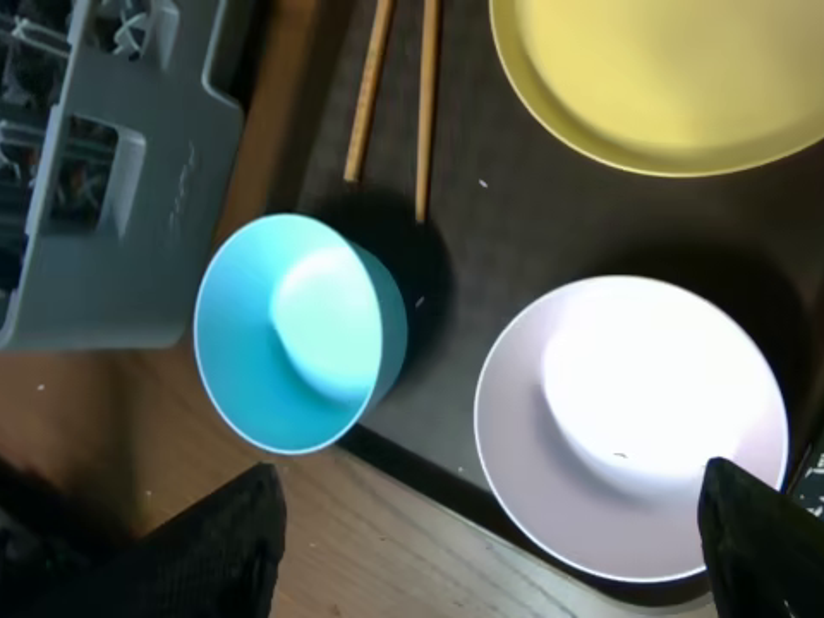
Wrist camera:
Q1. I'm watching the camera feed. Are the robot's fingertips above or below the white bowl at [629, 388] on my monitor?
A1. In the shot, the robot's fingertips are below the white bowl at [629, 388].

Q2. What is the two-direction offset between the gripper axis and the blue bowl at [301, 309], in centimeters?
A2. Aligning the claw with the blue bowl at [301, 309] in the gripper's own frame takes 11 centimeters left and 7 centimeters down.

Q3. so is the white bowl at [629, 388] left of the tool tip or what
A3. No

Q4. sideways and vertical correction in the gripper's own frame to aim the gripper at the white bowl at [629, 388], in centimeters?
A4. It's 7 centimeters right and 7 centimeters down in the gripper's frame.

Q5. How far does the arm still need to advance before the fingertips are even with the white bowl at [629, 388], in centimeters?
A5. 14 centimeters ahead.

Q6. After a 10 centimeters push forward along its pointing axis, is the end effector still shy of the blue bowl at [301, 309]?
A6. Yes

